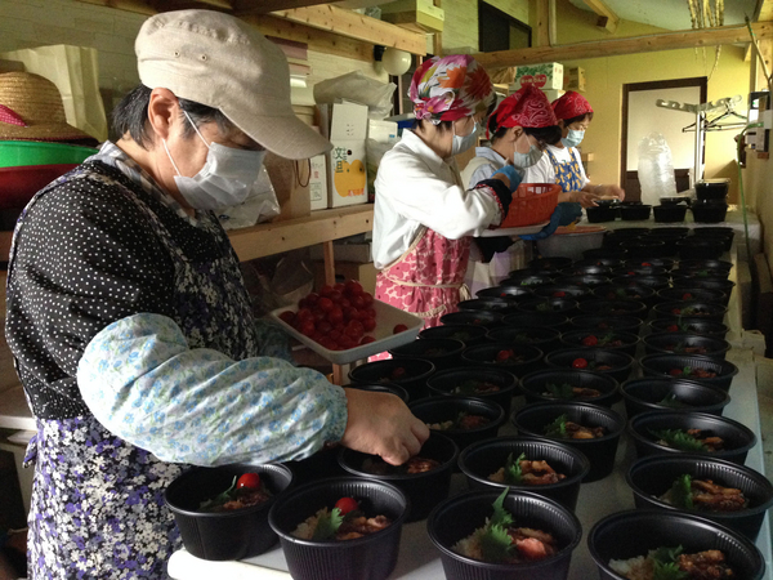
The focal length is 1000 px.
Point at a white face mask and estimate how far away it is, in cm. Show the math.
Pixel: (219, 175)
Endpoints: (177, 186), (262, 164)
Apparent size = sqrt((262 - 177)**2 + (186 - 164)**2) = 88 px
Real size ~ 10.9 cm
Distance = focal length * real size / apparent size = 1000 * 10.9 / 88 = 123.9 cm
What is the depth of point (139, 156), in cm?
123.7
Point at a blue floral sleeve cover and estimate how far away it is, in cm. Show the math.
Pixel: (204, 398)
Endpoints: (77, 370), (343, 429)
Apparent size = sqrt((343 - 77)**2 + (429 - 370)**2) = 272 px
Real size ~ 28.9 cm
Distance = focal length * real size / apparent size = 1000 * 28.9 / 272 = 106.2 cm
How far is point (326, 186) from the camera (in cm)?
285.5
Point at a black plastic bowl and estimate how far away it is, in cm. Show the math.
Pixel: (532, 451)
Endpoints: (459, 456), (586, 474)
Apparent size = sqrt((586 - 459)**2 + (474 - 456)**2) = 128 px
Real size ~ 15.8 cm
Distance = focal length * real size / apparent size = 1000 * 15.8 / 128 = 123.4 cm
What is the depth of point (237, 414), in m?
1.06
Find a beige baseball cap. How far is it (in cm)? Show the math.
Pixel: (227, 75)
Endpoints: (147, 21), (330, 147)
Apparent size = sqrt((330 - 147)**2 + (147 - 21)**2) = 222 px
Real size ~ 25.9 cm
Distance = focal length * real size / apparent size = 1000 * 25.9 / 222 = 116.7 cm
